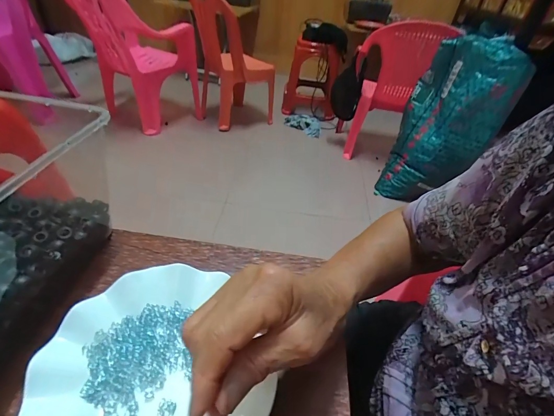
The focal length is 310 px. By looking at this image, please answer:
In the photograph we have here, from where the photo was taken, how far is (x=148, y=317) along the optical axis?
289 mm

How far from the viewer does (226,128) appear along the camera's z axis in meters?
1.804

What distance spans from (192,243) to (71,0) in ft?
5.612

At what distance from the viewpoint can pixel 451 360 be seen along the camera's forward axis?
0.768 ft

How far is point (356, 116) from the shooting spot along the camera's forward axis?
1.564 m

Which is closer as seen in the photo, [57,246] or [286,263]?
[57,246]

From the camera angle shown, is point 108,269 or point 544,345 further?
point 108,269

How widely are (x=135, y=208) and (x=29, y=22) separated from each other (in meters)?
1.144

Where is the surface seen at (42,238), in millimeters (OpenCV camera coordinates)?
(-221, 28, 292)

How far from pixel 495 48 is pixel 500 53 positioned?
0.028m

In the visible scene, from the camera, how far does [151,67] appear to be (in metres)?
1.832

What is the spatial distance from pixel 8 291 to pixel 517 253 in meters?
0.374

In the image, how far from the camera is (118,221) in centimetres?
173.8

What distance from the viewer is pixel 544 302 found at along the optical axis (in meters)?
0.177

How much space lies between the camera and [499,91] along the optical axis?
1081mm

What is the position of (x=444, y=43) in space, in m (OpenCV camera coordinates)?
(0.621, -0.609, 1.149)

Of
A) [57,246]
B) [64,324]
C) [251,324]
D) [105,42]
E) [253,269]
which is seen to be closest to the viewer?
[251,324]

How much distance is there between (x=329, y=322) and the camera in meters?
0.195

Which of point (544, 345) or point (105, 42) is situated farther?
point (105, 42)

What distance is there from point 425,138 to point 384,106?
0.320 metres

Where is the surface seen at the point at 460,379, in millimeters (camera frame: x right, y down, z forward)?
(132, 123, 224)

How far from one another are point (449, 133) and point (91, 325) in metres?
1.301

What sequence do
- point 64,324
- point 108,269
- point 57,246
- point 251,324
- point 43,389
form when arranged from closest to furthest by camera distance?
point 251,324, point 43,389, point 64,324, point 57,246, point 108,269
